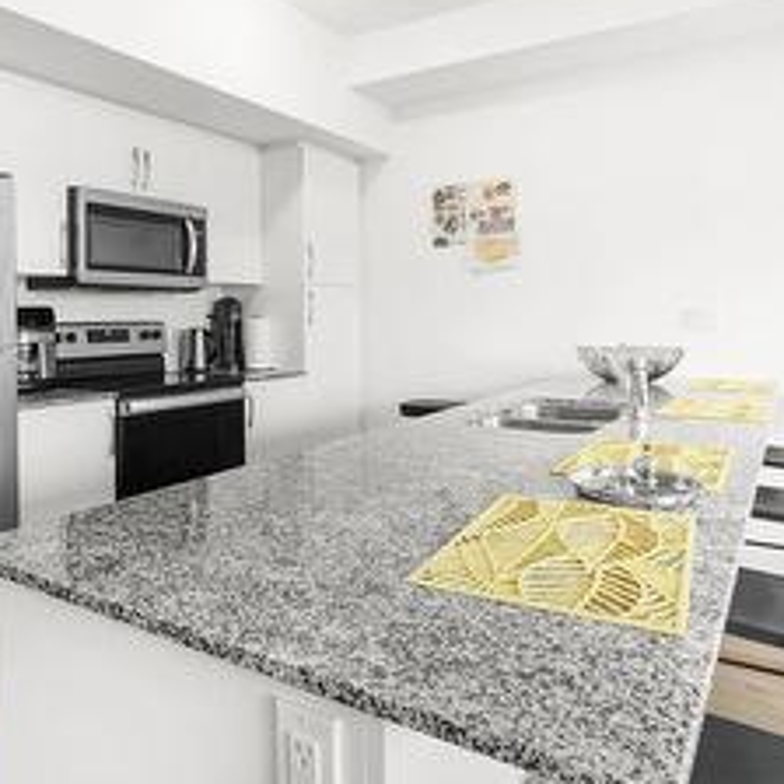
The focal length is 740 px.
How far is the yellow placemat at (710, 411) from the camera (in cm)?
229.2
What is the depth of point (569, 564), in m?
0.991
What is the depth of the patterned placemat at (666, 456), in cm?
159.3
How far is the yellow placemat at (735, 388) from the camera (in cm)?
277.9
